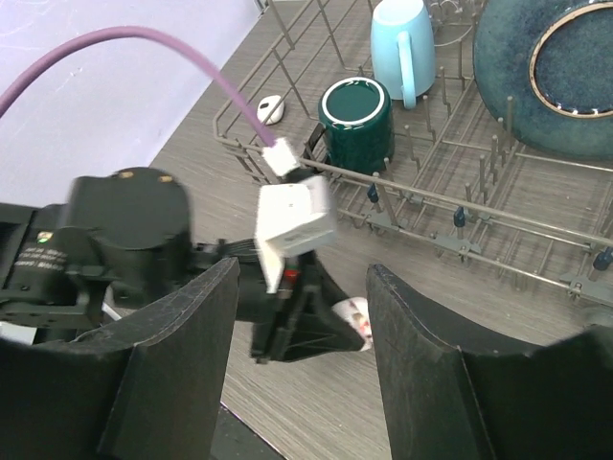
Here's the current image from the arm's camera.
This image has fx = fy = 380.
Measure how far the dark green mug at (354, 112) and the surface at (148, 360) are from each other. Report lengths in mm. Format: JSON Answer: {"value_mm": 378}
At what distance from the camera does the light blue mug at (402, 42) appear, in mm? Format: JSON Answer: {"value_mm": 428}
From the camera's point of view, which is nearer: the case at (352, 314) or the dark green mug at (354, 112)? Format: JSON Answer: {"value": "case"}
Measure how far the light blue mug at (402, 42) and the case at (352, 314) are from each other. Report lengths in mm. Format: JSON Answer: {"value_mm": 314}
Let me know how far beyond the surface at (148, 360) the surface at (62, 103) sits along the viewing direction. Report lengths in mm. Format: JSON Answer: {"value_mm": 569}
